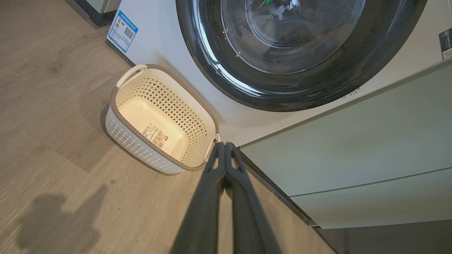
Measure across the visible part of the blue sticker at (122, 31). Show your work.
Physical size ≈ 7.8 cm
Edges: (112, 26), (134, 37)
Apparent size = √((134 - 112)² + (37 - 26)²) = 25 px
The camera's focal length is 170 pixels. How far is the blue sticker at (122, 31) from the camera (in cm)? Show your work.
Distance from the camera = focal length × physical size / apparent size = 170 × 7.8 / 25 = 53.0 cm
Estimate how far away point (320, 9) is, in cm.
36.5
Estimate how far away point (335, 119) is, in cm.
51.3
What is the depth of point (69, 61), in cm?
48.6
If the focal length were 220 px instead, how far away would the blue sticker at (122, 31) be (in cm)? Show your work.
Distance from the camera = focal length × physical size / apparent size = 220 × 7.8 / 25 = 68.6 cm
